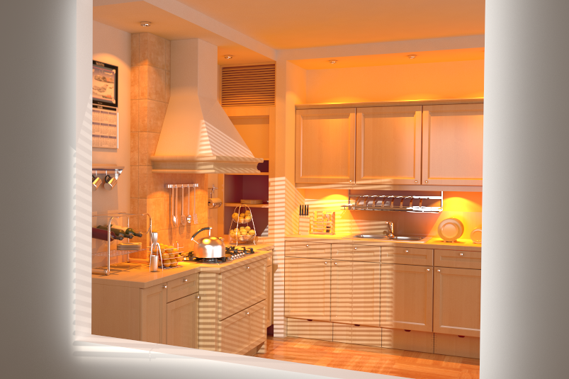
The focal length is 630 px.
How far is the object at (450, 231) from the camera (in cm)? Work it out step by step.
Opposite edges: (437, 230), (463, 230)
Real span ≈ 22.9 cm
Span in pixels = 463 - 437 = 26 px
Distance = focal length * real span / span in pixels = 630 * 22.9 / 26 = 554.9 cm
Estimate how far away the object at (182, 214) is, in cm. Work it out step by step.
Opposite edges: (183, 184), (183, 225)
Real span ≈ 33.5 cm
Span in pixels = 225 - 184 = 41 px
Distance = focal length * real span / span in pixels = 630 * 33.5 / 41 = 514.8 cm
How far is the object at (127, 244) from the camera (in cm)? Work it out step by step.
Opposite edges: (117, 244), (141, 244)
Real span ≈ 17.5 cm
Span in pixels = 141 - 117 = 24 px
Distance = focal length * real span / span in pixels = 630 * 17.5 / 24 = 459.4 cm
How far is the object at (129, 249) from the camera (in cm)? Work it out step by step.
Opposite edges: (116, 249), (142, 249)
Real span ≈ 18.0 cm
Span in pixels = 142 - 116 = 26 px
Distance = focal length * real span / span in pixels = 630 * 18.0 / 26 = 436.2 cm
